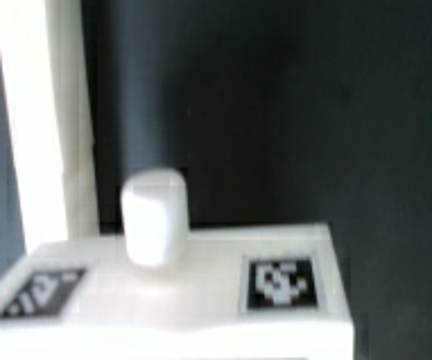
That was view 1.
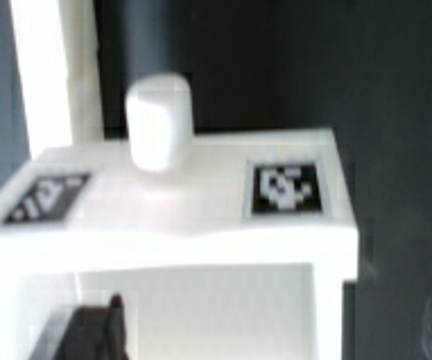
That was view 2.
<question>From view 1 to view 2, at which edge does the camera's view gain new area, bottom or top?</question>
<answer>bottom</answer>
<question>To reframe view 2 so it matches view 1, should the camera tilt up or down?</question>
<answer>up</answer>
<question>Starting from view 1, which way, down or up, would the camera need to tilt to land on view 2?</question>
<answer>down</answer>
